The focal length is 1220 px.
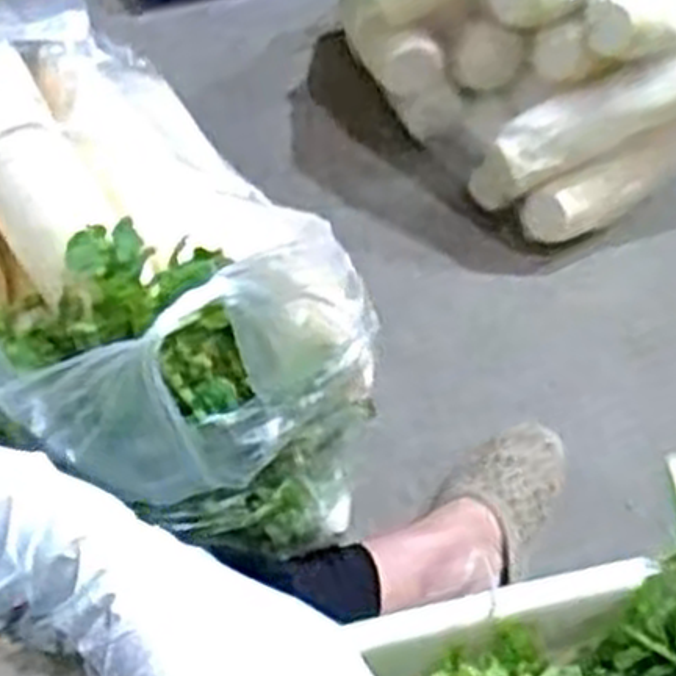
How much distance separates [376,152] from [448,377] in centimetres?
30.2

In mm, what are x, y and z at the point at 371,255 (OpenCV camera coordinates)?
(31, -78, 1196)

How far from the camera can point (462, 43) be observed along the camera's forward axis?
1218mm

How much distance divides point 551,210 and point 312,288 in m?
0.59

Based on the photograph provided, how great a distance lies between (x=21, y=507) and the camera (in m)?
0.35

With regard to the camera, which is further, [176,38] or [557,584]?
[176,38]

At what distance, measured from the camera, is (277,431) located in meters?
0.71

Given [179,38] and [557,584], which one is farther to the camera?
[179,38]

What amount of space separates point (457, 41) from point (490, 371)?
1.062 feet

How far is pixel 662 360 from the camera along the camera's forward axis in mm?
1178

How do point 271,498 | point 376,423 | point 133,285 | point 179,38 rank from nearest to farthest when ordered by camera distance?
point 133,285, point 271,498, point 376,423, point 179,38

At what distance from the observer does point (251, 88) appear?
140.7cm

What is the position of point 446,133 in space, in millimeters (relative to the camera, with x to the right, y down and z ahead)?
(109, -206, 1282)

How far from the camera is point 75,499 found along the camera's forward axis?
36.4cm

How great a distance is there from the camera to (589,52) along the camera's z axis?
1.17 meters

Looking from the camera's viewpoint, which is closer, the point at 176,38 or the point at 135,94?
the point at 135,94

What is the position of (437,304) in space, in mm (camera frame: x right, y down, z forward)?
(94, -31, 1193)

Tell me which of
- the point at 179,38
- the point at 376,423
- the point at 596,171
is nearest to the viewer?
the point at 376,423

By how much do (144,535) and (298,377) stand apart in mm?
351

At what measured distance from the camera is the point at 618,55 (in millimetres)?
1165

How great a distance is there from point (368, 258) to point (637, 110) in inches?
11.18

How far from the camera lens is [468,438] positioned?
3.643ft
